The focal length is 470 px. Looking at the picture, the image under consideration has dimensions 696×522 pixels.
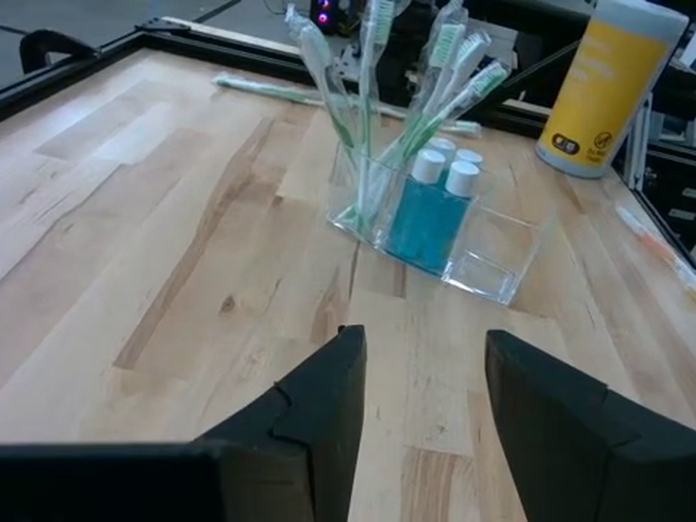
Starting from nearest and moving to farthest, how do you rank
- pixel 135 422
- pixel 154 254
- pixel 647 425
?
pixel 647 425 → pixel 135 422 → pixel 154 254

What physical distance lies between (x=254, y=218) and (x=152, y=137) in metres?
0.130

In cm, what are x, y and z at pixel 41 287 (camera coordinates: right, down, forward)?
(-17.6, 1.6, 28.3)

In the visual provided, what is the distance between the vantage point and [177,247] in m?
0.321

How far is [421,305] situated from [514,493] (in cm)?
12.7

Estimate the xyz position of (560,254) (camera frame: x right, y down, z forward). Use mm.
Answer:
(179, -6, 383)

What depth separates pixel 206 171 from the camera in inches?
15.14

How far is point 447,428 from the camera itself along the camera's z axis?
0.254 m

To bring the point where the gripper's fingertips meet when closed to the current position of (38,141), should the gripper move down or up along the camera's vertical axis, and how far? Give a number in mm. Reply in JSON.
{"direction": "up", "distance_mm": 113}

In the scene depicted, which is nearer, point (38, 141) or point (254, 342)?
point (254, 342)

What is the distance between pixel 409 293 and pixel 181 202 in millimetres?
179

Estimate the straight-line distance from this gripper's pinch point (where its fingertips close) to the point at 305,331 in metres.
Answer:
0.186

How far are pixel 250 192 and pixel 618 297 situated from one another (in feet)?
0.989

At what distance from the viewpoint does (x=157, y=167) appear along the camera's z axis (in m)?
0.379

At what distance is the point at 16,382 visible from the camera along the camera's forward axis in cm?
24.1

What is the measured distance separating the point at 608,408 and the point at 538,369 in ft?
0.053

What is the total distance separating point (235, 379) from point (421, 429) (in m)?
0.104

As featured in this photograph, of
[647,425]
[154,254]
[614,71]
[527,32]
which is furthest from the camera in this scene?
[527,32]

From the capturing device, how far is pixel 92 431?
22.8cm

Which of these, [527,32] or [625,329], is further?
[527,32]

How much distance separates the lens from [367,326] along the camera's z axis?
29.8 cm

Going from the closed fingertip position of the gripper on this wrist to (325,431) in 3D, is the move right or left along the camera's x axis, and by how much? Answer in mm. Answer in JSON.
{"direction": "left", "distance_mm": 22}

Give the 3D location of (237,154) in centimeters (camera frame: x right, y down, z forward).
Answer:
(-9.4, -9.1, 40.9)

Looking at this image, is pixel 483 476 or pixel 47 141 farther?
pixel 47 141

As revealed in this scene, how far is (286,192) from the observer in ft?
1.253

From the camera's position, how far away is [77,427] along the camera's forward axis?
9.05 inches

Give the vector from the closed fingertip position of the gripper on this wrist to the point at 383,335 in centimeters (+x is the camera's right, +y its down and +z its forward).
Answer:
(0.4, 2.7, 18.5)
